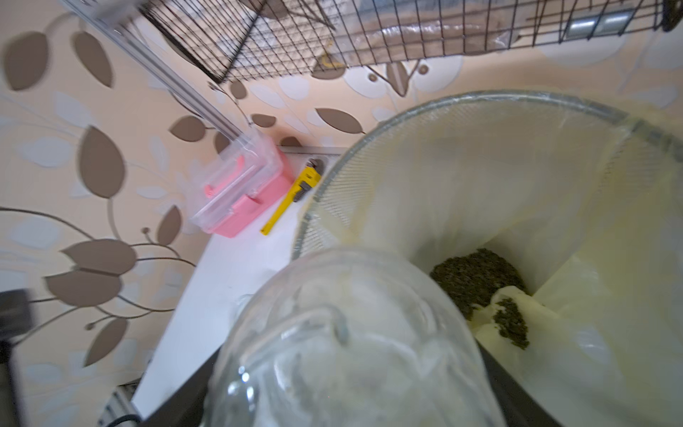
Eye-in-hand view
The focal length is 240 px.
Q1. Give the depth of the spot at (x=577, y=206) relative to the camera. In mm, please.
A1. Looks like 187 millimeters.

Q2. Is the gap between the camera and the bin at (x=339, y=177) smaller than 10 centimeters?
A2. nope

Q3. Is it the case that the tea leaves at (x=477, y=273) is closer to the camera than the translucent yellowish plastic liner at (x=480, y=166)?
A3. nope

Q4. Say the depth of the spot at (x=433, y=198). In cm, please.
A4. Depth: 29.8 centimeters.

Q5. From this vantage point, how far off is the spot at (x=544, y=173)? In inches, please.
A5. About 8.2 inches.

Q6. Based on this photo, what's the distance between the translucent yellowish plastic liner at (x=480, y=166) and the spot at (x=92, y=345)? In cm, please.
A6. That's roughly 94.0 centimeters.

